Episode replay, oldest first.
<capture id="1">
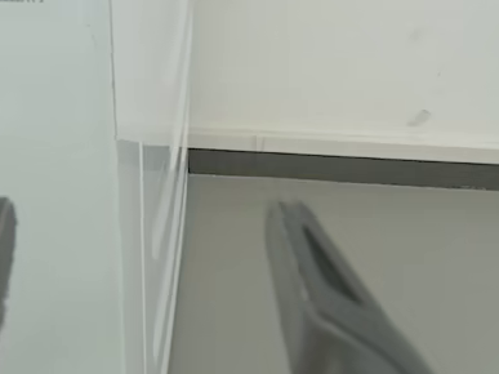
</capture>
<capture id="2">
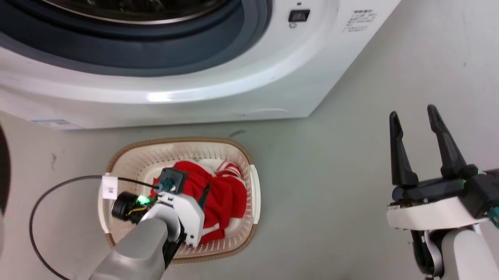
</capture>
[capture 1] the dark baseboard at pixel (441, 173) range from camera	93.5 cm
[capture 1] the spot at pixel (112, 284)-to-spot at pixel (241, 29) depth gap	57.3 cm
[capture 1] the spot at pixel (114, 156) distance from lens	22.0 cm
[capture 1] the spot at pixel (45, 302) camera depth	26.0 cm
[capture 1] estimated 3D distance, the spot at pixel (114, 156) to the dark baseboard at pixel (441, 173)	77.8 cm
